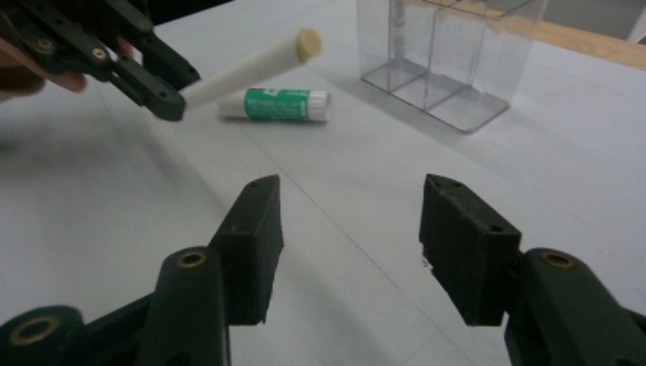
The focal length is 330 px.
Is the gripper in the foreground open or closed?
Open
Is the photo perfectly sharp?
No, it's a bit blurry
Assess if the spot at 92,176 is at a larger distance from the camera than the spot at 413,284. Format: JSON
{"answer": true}
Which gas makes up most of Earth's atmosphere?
Nitrogen
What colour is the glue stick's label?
Green
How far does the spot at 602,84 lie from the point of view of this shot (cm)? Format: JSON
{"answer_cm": 27.4}
